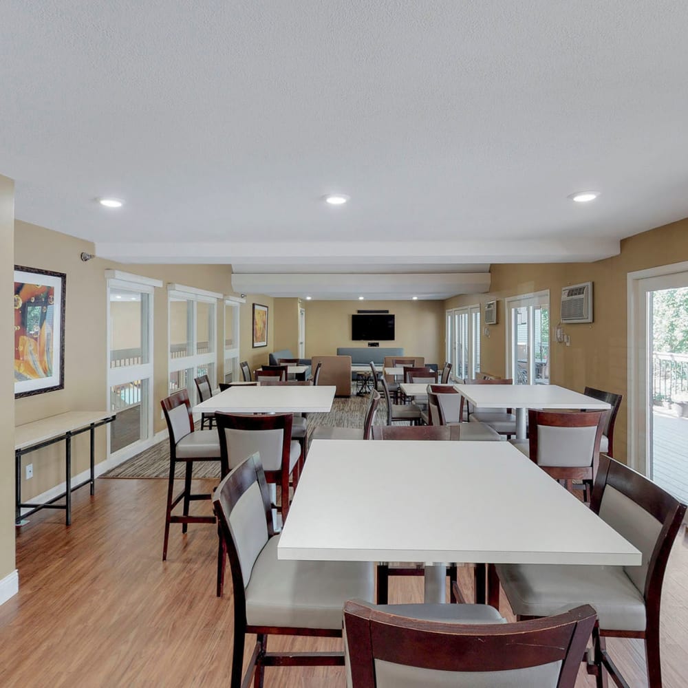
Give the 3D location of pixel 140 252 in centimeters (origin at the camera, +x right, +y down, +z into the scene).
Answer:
(-194, -87, 422)

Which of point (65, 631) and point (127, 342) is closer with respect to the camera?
point (65, 631)

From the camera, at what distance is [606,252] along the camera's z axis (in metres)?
4.04

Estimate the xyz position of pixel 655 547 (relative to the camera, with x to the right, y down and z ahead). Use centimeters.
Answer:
(92, 60, 132)

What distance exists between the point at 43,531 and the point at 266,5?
136 inches

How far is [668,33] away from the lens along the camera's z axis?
1245 millimetres

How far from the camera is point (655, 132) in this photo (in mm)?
1859

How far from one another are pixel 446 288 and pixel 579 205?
5045mm

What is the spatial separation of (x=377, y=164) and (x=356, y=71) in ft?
2.67

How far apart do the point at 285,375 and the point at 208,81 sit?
4933 mm

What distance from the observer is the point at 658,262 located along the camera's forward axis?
3.51 metres

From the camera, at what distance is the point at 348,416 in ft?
24.2

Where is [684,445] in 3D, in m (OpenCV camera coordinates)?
(2.60, 0.77, 3.39)

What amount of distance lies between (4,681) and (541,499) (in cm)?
218

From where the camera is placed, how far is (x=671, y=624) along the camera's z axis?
211 centimetres

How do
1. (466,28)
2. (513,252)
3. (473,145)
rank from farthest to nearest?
(513,252) → (473,145) → (466,28)

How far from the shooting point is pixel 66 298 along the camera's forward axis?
376 centimetres

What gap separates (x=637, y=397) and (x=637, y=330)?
22.9 inches

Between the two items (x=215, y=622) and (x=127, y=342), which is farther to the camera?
(x=127, y=342)

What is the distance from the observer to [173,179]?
8.09ft

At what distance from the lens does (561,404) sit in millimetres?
2975

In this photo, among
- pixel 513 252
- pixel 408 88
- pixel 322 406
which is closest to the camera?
pixel 408 88

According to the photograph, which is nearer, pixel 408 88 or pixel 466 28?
pixel 466 28
